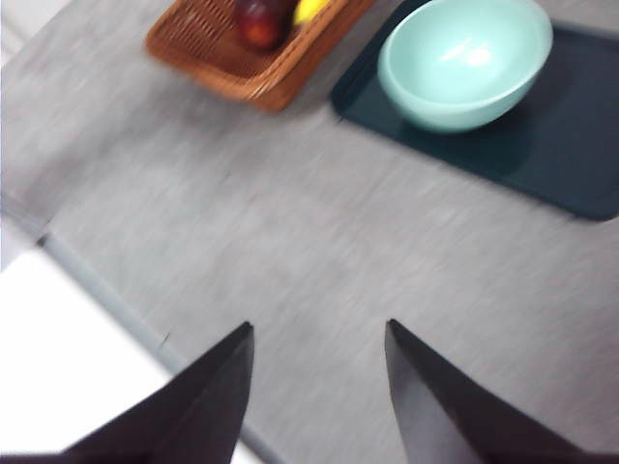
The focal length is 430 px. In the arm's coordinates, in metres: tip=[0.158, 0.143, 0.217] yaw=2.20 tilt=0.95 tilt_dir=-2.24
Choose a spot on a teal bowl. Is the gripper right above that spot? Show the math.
Teal bowl: pixel (460, 60)
Spot straight below the gripper: (421, 422)
Error right in the image ≈ 0.070 m
Error up in the image ≈ 0.293 m
Image right, in the arm's axes = (cos(yaw), sin(yaw)) = (cos(2.20), sin(2.20)) = (-0.589, 0.808)
Image up, in the arm's axes = (-sin(yaw), cos(yaw)) = (-0.808, -0.589)
Move = error right · image right + error up · image up = 0.070 · (-0.589, 0.808) + 0.293 · (-0.808, -0.589) = (-0.278, -0.116) m
Target = tip + move = (0.158, 0.143) + (-0.278, -0.116) = (-0.120, 0.027) m
Length of the move = √((-0.278)² + (-0.116)²) = 0.301 m
Lined up (within 0.02 m)? 0.301 ≥ 0.02, so no
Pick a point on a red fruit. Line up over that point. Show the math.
Red fruit: pixel (263, 21)
Spot straight below the gripper: (421, 422)
Error right in the image ≈ -0.111 m
Error up in the image ≈ 0.378 m
Image right, in the arm's axes = (cos(yaw), sin(yaw)) = (cos(2.20), sin(2.20)) = (-0.589, 0.808)
Image up, in the arm's axes = (-sin(yaw), cos(yaw)) = (-0.808, -0.589)
Move = error right · image right + error up · image up = -0.111 · (-0.589, 0.808) + 0.378 · (-0.808, -0.589) = (-0.240, -0.312) m
Target = tip + move = (0.158, 0.143) + (-0.240, -0.312) = (-0.082, -0.169) m
Length of the move = √((-0.240)² + (-0.312)²) = 0.394 m
Lined up already (within 0.02 m)? 0.394 ≥ 0.02, so no
